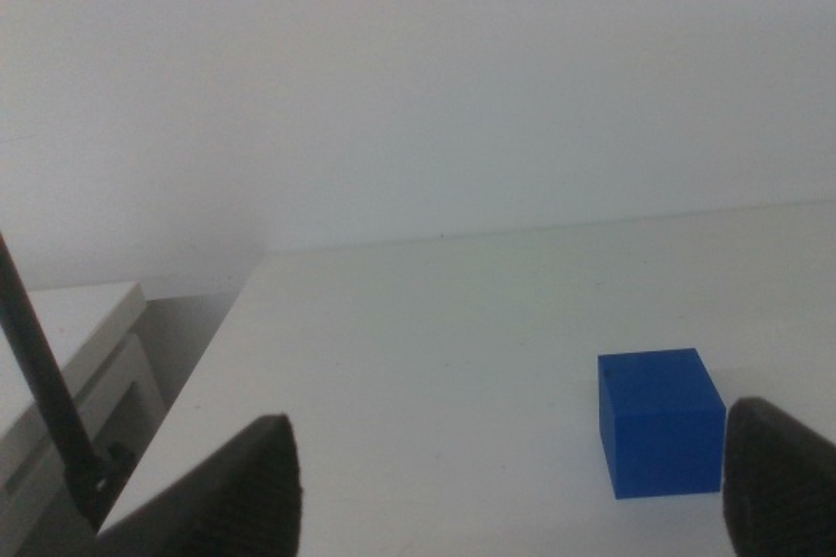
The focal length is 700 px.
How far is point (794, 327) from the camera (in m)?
0.47
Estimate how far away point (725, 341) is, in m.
0.46
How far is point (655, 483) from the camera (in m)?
0.34
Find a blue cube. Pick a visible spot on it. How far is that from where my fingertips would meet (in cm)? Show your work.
Where the fingertips would meet: pixel (518, 461), depth ~ 11.9 cm
Blue cube: pixel (661, 409), depth ~ 32.7 cm
Forward = object depth - fingertip depth = 32.7 - 11.9 = 20.8 cm
Right of the fingertips ~ 7.4 cm
Down from the fingertips ~ 3.0 cm
Straight-line distance = sqrt(forward**2 + right**2 + down**2) = sqrt(20.8**2 + 7.4**2 + 3.0**2) = 22.3 cm
